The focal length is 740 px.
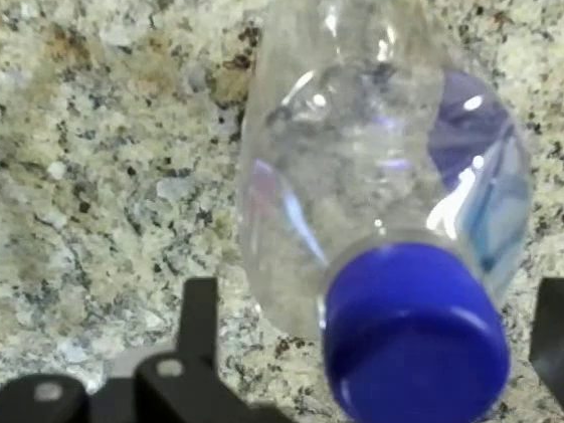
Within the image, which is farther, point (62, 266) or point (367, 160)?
point (62, 266)

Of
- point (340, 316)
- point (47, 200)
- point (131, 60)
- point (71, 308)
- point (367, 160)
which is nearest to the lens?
point (340, 316)

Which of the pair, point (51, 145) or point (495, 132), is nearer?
point (495, 132)

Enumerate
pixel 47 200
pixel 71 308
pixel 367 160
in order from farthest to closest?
1. pixel 71 308
2. pixel 47 200
3. pixel 367 160

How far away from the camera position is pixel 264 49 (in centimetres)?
23.7

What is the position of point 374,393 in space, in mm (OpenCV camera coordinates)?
(15, 29, 118)

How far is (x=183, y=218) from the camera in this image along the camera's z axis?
1.008 feet

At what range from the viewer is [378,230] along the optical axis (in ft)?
0.45

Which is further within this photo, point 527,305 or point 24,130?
point 527,305

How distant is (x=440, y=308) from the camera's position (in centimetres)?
11.5

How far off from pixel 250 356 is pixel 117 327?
0.207 ft

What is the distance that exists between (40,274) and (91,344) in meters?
0.04

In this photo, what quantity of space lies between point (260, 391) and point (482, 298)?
0.24 m

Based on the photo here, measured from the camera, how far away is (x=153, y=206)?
0.30m

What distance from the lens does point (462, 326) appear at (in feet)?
0.37

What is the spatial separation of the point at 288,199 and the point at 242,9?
0.14 m

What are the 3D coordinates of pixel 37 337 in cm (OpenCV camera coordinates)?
(-11.3, 5.8, 33.3)

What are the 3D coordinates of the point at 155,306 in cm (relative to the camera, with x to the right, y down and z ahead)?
(-5.7, 4.3, 32.6)

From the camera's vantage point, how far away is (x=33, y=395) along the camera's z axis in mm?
108

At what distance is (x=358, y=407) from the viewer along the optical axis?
11.9cm

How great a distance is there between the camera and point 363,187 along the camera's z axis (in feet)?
0.47

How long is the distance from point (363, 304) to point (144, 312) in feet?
0.74
